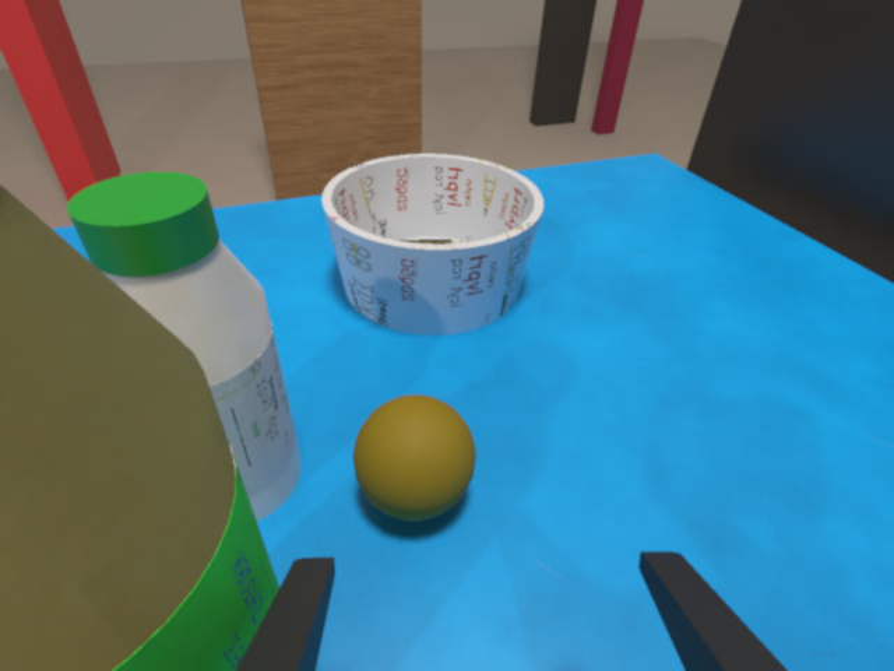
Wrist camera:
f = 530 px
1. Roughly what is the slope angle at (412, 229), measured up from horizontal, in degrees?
81
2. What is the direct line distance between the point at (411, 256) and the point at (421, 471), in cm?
10.1
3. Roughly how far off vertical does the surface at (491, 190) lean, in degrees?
7
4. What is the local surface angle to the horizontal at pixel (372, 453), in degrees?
51
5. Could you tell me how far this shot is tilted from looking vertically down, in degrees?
51
